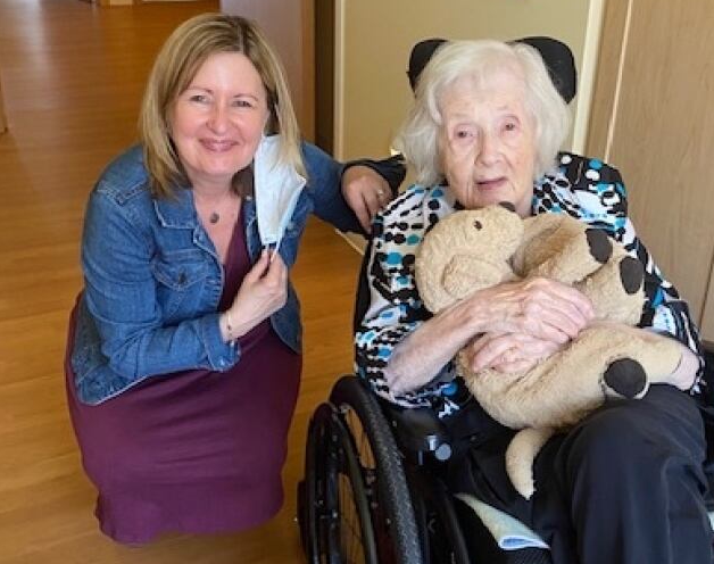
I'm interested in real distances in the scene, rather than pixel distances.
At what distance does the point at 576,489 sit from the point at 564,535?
0.07m

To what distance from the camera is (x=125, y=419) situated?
172cm

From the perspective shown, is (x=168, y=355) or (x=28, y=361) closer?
(x=168, y=355)

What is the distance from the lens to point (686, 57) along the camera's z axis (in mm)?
1726

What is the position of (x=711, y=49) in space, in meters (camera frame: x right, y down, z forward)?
(0.67, -0.44, 1.68)

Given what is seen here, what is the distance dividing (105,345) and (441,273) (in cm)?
68

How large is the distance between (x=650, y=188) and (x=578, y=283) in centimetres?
71

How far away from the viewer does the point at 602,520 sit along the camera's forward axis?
1.05 meters

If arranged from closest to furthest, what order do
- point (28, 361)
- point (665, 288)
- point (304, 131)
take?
point (665, 288)
point (28, 361)
point (304, 131)

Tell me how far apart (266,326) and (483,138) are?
2.24ft

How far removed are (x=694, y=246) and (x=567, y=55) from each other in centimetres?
56

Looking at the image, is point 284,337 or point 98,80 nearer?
point 284,337

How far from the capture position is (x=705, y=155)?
1733 mm

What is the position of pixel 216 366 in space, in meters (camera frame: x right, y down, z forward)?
(-0.25, 0.15, 1.63)

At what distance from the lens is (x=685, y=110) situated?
1.75m

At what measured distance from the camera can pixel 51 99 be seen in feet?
16.0

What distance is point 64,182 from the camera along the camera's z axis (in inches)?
149

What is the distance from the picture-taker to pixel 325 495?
1.55m

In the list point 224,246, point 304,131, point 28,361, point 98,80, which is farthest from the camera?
point 98,80

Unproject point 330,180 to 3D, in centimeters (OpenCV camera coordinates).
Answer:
(-5, -20, 174)

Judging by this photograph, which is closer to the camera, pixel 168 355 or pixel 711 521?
pixel 711 521

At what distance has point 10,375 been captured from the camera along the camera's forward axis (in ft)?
8.00

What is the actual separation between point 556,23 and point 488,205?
810 millimetres
